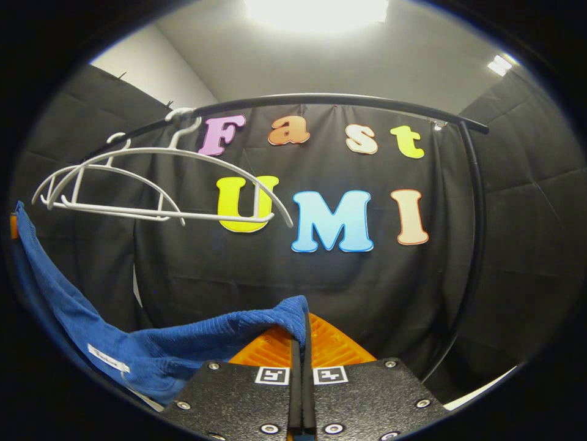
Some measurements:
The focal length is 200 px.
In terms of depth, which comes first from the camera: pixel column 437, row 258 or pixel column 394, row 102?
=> pixel column 394, row 102
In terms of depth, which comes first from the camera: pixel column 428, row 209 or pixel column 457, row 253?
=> pixel column 457, row 253
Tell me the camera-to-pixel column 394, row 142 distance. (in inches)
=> 34.9
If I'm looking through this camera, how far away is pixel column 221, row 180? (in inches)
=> 37.0
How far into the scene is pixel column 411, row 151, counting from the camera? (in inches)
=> 33.9
